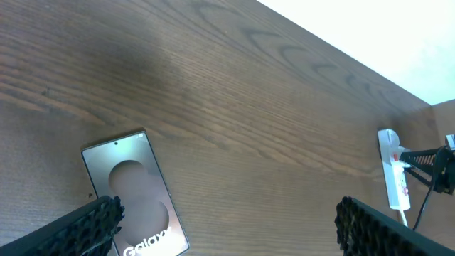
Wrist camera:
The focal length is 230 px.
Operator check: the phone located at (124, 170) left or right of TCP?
The phone located at (124, 170)? left.

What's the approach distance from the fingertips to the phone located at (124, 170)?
It's 15.7 centimeters.

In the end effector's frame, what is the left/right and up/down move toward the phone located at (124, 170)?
Move 12.7 centimeters to the left and 9.6 centimeters down.

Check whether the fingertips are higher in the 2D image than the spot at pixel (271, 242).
Yes.

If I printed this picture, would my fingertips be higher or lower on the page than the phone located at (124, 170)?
The fingertips are lower in the picture.

